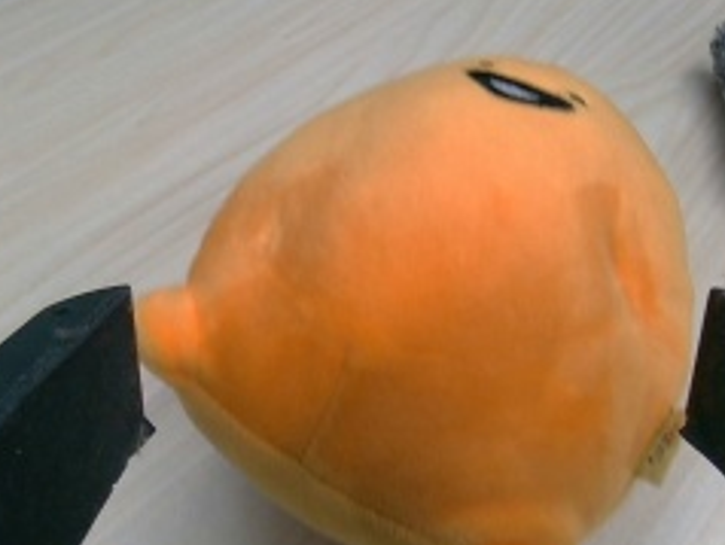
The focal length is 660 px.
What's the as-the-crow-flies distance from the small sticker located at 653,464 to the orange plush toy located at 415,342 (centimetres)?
6.2 cm
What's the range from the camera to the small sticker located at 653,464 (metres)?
0.141 m
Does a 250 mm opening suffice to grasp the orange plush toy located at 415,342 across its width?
Yes
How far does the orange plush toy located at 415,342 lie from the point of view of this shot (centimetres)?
12.3 cm
